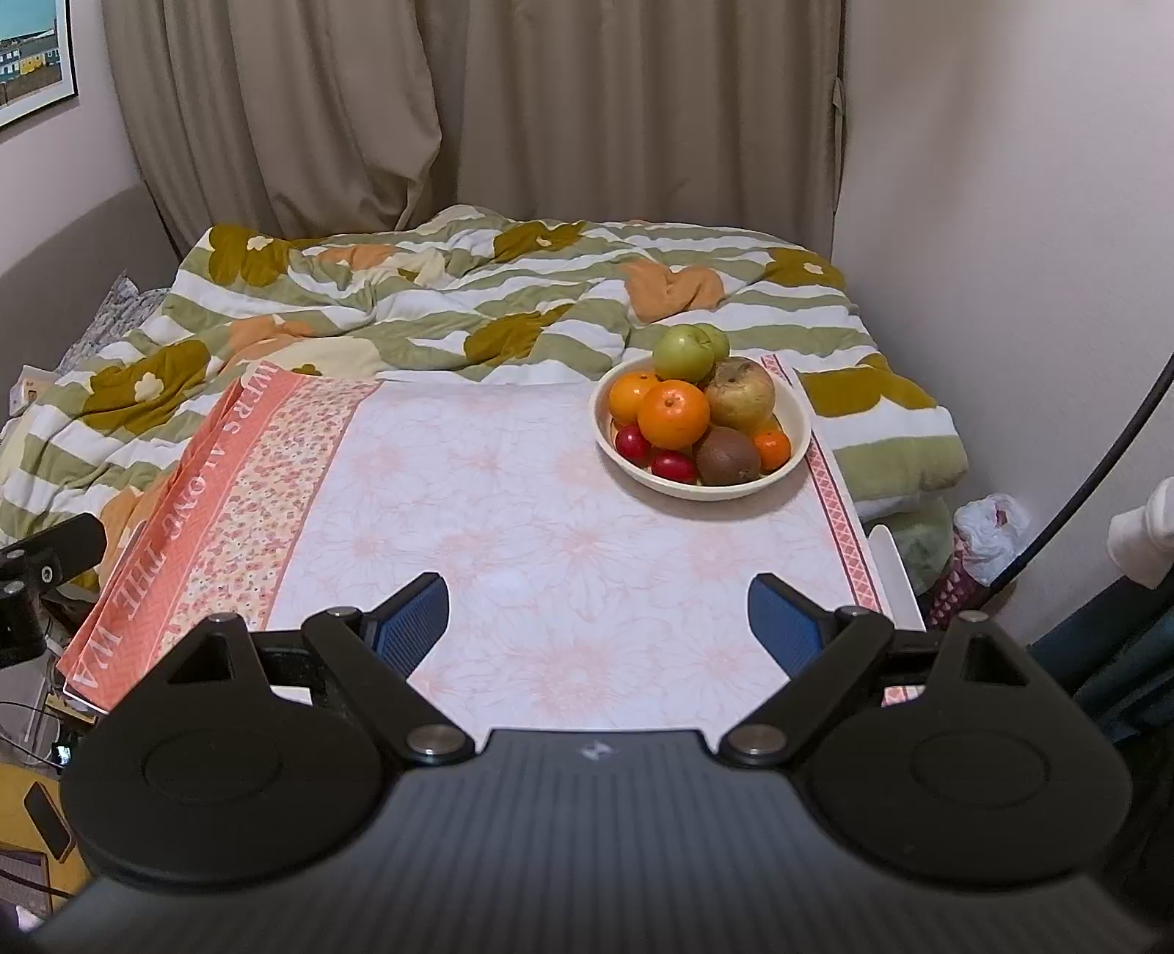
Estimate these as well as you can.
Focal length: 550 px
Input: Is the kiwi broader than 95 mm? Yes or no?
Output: No.
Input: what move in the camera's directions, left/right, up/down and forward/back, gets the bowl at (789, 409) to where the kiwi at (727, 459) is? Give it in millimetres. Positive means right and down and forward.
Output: (-81, +47, -74)
